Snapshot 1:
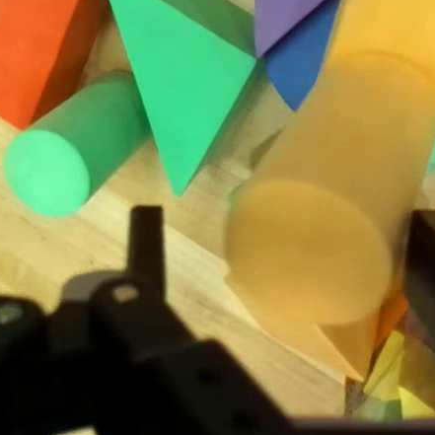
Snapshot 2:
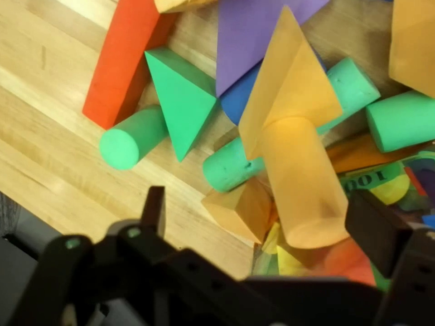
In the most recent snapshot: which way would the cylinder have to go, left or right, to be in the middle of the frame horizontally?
right
